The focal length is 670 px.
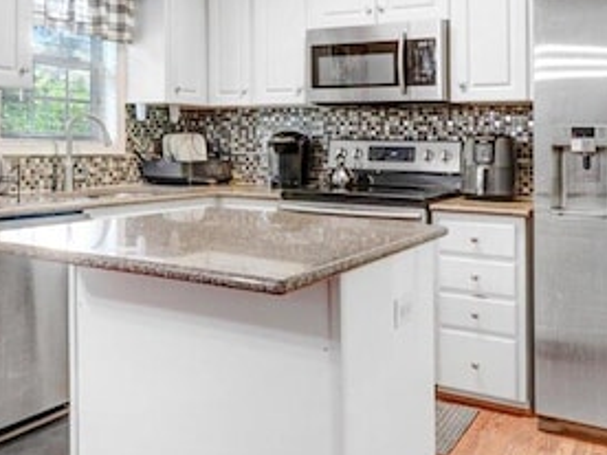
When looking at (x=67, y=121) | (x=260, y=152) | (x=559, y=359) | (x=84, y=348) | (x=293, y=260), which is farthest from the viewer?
(x=260, y=152)

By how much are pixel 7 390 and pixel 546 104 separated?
2386 mm

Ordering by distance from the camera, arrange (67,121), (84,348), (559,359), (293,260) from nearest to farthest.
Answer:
(293,260) → (84,348) → (559,359) → (67,121)

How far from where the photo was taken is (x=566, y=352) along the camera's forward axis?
2750mm

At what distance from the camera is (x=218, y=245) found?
4.87ft

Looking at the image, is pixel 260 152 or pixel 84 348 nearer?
pixel 84 348

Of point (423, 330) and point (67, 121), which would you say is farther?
point (67, 121)

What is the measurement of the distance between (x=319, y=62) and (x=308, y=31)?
0.62 ft

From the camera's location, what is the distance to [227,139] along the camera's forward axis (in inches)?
169

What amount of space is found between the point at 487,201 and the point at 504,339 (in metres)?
0.64

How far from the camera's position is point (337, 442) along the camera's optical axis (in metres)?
1.40

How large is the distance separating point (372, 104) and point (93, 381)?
93.3 inches

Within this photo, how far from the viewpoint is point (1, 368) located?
2601 millimetres

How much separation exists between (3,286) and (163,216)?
3.26ft

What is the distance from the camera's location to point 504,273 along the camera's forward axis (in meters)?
2.92

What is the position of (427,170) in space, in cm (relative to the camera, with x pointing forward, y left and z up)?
(356, -66, 32)

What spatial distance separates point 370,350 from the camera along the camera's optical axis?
1.50m

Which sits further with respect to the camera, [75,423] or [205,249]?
[75,423]

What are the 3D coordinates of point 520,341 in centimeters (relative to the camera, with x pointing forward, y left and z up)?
(292, -92, -47)

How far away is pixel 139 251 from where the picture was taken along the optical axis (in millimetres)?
1374

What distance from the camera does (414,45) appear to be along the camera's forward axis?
3253mm

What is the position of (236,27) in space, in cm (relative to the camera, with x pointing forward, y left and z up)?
(382, 40, 119)

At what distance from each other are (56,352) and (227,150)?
1867 mm
